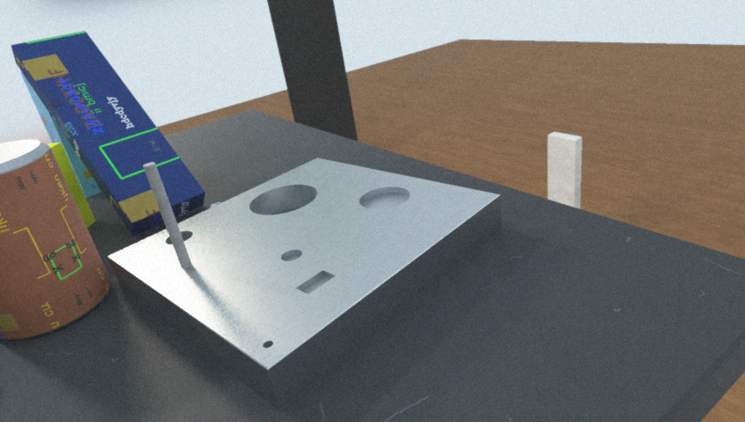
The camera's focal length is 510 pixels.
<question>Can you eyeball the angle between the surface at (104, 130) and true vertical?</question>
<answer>49°</answer>
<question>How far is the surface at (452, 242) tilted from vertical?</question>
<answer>0°</answer>
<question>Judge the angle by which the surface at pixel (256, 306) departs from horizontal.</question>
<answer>0°</answer>
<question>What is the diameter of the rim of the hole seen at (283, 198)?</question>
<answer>2 inches</answer>
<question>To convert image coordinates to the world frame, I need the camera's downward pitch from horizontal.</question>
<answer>26°</answer>
